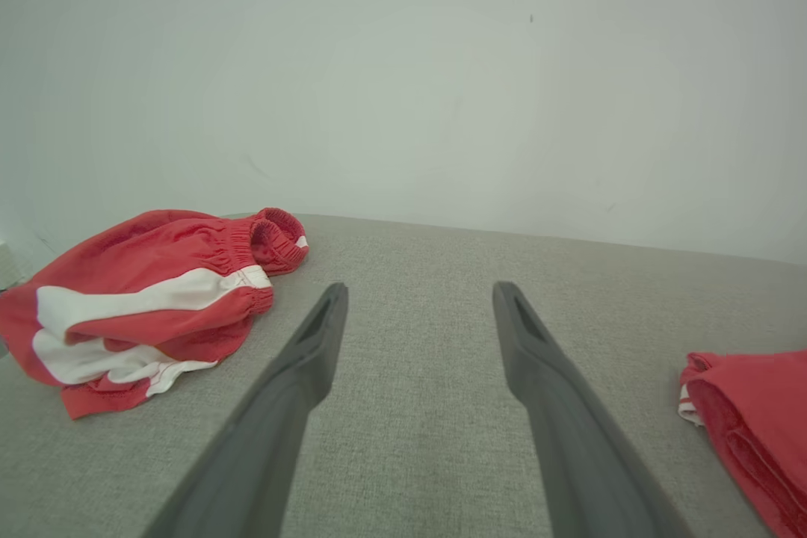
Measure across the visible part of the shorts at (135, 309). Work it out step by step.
Real size ~ 22.9 cm
Edges: (23, 370), (299, 222)
Size in pixels = sqrt((299 - 23)**2 + (370 - 222)**2) = 313 px
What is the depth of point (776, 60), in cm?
46.3
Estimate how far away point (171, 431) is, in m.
0.195
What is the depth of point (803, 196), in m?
0.546
